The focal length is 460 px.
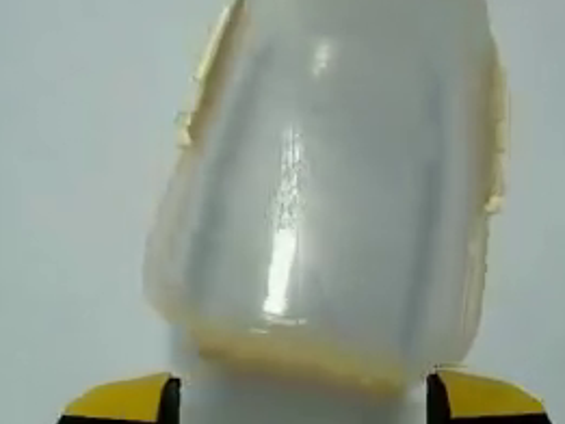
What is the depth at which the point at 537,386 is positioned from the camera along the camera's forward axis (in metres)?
0.194

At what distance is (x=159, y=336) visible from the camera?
20.3cm

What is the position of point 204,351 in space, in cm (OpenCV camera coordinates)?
(-3.6, 6.4, 20.1)

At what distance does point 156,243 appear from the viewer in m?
0.205

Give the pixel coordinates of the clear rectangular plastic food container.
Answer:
(330,161)

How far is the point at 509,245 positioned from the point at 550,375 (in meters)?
0.073

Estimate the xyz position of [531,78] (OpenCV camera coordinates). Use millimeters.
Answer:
(156, -82, 250)

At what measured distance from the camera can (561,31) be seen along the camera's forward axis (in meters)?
0.264

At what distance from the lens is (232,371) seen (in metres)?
0.199

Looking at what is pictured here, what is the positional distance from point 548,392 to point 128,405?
7.99 inches

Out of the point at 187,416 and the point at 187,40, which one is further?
the point at 187,40

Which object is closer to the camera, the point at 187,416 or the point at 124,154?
the point at 187,416

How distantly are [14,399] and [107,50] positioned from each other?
0.204 meters

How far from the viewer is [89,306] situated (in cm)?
20.6

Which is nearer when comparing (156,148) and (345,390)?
(345,390)

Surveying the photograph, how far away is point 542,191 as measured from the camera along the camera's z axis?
22.6 cm

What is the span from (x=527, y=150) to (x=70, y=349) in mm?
265

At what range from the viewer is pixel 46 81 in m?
0.246
